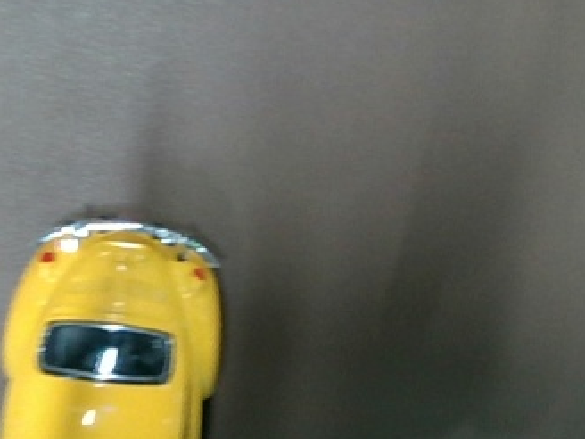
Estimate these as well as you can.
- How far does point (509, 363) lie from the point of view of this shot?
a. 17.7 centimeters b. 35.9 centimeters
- a
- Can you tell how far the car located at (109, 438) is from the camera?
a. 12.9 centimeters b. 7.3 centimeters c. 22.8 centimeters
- a
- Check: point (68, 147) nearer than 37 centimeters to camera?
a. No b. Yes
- b
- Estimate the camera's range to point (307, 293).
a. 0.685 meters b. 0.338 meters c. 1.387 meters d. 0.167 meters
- d
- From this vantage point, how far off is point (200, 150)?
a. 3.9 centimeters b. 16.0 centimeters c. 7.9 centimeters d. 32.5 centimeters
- b
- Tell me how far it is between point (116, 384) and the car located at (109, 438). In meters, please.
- 0.010 meters
